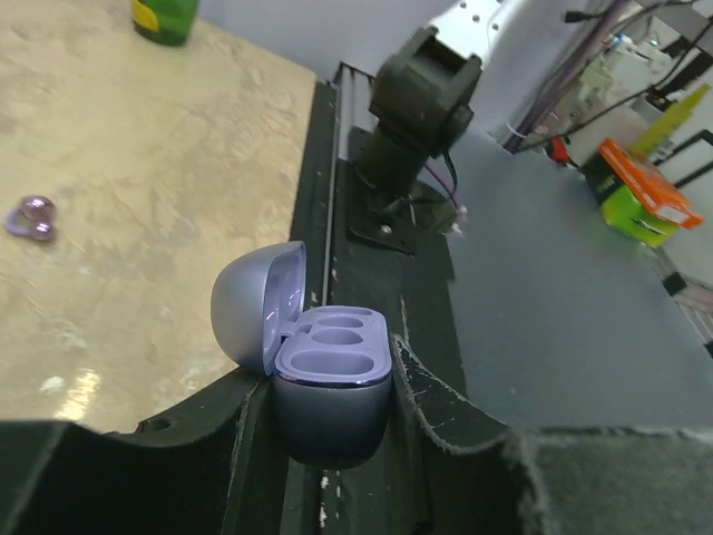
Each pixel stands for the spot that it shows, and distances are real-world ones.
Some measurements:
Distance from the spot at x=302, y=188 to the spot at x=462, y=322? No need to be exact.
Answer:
20 cm
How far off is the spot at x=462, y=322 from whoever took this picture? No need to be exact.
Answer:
38 cm
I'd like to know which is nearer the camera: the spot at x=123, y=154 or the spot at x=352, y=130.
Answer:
The spot at x=123, y=154
